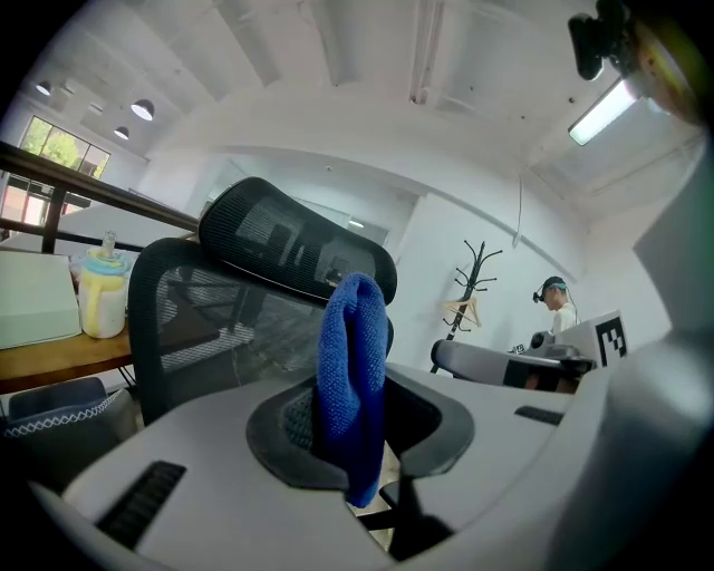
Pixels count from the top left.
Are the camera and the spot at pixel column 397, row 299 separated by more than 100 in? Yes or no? No
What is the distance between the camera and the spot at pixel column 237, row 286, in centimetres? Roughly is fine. Approx. 23 cm
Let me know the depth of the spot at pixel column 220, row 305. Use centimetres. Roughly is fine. Approx. 22 cm
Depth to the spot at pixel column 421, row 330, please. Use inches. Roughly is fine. Approx. 54 in
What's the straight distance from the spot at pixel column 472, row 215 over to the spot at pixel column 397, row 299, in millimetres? Approx. 1098 mm
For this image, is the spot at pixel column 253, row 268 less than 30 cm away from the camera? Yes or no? Yes
